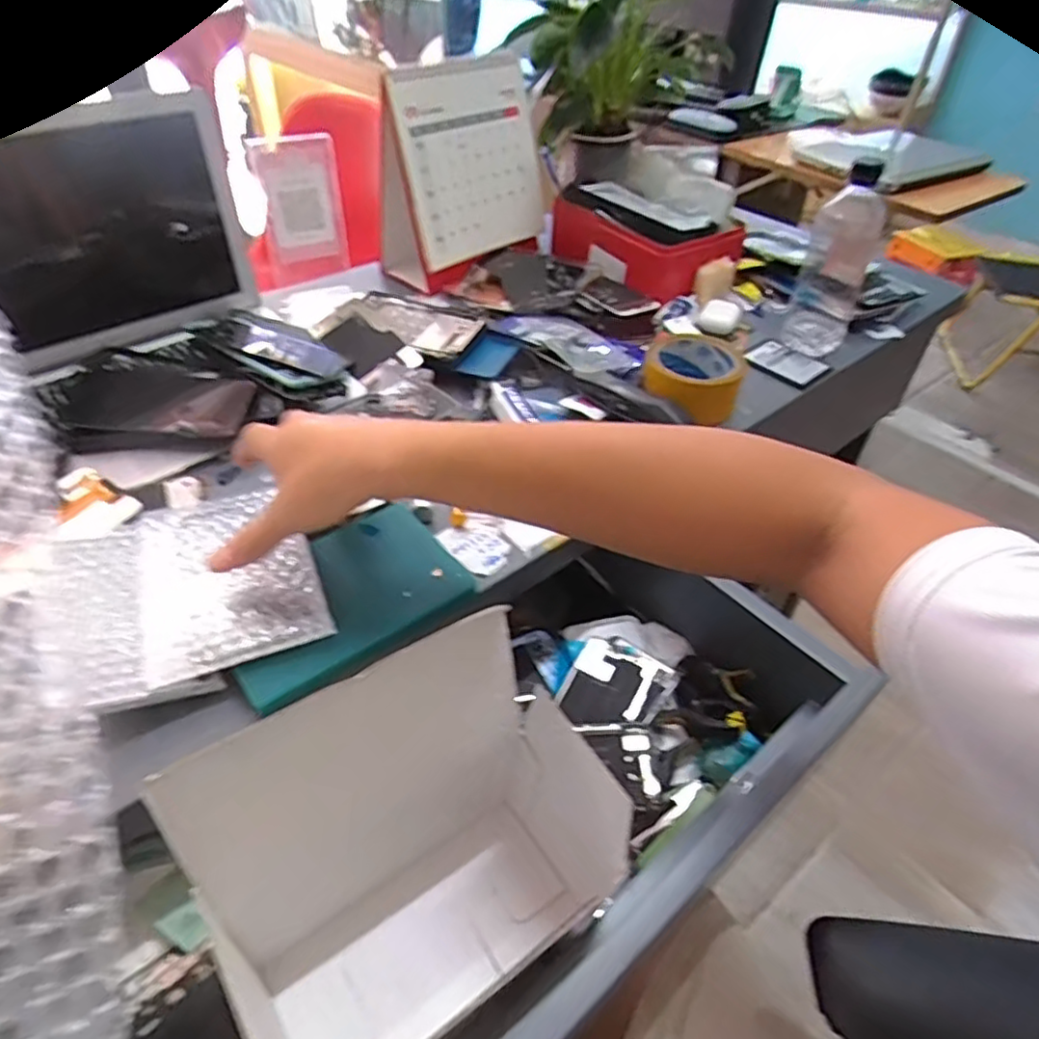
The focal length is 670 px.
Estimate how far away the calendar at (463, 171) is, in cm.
81.6
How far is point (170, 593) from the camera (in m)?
0.44
